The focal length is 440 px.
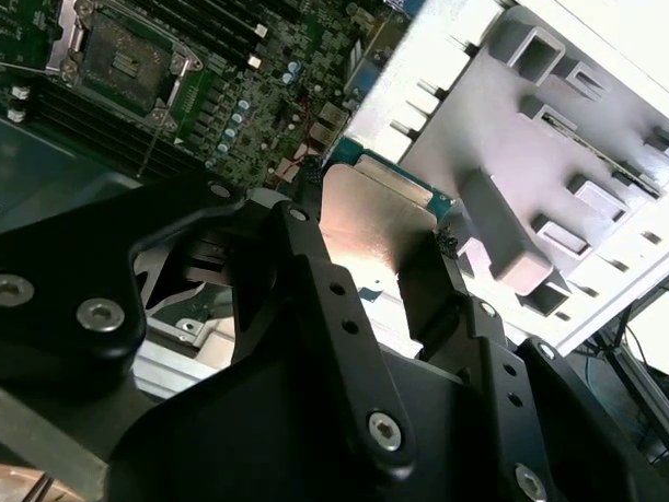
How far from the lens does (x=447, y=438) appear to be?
2.92 inches

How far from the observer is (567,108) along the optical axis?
1.165 feet

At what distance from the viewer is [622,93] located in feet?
1.140

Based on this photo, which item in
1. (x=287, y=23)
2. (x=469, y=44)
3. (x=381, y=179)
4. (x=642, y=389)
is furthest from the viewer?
(x=642, y=389)

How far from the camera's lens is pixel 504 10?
1.061 feet

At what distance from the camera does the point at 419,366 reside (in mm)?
88

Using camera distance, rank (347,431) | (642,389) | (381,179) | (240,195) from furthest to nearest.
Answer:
(642,389) → (381,179) → (240,195) → (347,431)

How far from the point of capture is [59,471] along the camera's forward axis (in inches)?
2.44

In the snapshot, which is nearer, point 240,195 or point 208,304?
point 240,195

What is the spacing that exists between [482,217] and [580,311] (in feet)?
0.740

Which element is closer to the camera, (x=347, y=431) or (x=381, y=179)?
(x=347, y=431)

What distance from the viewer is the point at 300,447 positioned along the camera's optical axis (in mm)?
63

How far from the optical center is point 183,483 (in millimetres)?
52

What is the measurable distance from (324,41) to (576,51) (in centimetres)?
19.7

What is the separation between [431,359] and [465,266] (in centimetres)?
30.9

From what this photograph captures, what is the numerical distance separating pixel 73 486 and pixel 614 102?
1.391 feet

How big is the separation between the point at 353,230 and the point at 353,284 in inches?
2.32

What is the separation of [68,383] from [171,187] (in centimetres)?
5.0

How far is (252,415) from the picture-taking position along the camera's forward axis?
2.52 inches

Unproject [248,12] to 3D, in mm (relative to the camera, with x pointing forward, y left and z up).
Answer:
(311, 62, 172)

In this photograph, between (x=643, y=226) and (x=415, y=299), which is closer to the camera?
(x=415, y=299)

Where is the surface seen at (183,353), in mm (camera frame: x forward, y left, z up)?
(285, 99, -68)

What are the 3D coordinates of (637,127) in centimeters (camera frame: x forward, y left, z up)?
(36.1, -25.6, 10.5)
